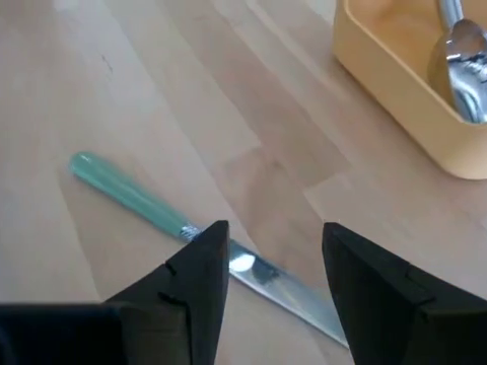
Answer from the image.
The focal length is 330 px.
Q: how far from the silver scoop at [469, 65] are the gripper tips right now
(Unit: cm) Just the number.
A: 23
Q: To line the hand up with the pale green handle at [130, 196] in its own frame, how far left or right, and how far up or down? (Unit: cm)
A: left 9 / down 3
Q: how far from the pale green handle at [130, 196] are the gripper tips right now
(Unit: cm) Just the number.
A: 14
